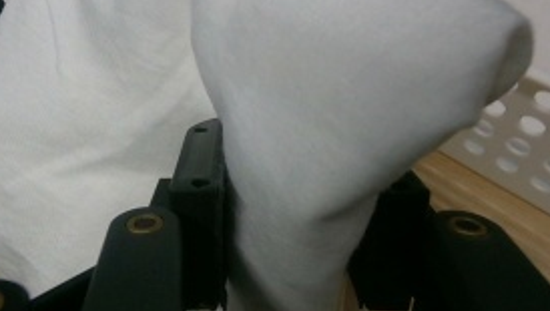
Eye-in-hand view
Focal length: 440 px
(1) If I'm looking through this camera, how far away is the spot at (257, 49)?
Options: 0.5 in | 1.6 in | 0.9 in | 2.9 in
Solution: 2.9 in
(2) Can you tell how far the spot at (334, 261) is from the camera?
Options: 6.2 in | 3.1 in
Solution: 3.1 in
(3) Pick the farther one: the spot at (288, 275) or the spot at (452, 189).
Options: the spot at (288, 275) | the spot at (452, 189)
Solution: the spot at (452, 189)
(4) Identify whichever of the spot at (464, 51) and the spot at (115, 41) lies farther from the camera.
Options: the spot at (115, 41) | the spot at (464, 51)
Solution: the spot at (115, 41)
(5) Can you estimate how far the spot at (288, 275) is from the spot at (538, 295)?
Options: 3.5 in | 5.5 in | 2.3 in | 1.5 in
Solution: 1.5 in
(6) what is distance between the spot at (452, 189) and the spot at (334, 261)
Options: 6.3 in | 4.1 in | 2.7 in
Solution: 6.3 in
